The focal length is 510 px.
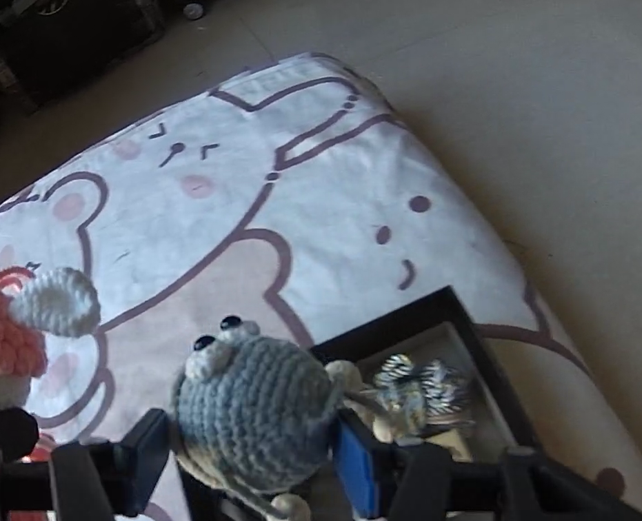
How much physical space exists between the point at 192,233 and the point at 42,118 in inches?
33.81

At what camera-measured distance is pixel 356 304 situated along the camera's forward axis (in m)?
0.384

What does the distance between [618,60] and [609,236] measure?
0.390 meters

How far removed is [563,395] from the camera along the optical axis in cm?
31.5

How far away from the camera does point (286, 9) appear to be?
1.046 meters

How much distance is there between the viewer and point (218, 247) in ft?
1.480

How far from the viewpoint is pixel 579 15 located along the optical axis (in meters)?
0.814

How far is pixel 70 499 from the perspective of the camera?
0.212ft

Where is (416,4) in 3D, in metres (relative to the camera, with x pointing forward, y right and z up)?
(0.937, 0.205, 0.518)

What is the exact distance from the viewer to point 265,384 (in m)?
0.122

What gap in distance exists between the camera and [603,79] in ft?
2.304

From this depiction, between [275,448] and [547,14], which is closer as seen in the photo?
[275,448]

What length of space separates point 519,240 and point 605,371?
7.33 inches

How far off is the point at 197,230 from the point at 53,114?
840 millimetres

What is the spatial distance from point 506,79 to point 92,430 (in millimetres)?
750

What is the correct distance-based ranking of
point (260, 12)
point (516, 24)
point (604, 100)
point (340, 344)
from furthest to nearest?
point (260, 12) → point (516, 24) → point (604, 100) → point (340, 344)

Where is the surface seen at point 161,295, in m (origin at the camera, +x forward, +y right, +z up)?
(0.434, -0.140, -0.031)

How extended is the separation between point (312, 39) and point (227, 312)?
0.718 m

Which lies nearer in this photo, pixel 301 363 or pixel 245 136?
pixel 301 363

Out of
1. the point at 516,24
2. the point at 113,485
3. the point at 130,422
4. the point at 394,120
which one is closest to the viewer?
the point at 113,485

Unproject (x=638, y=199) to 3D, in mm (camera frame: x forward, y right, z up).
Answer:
(569, 414, 84)

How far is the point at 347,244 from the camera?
1.374 ft

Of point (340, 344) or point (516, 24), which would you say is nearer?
point (340, 344)
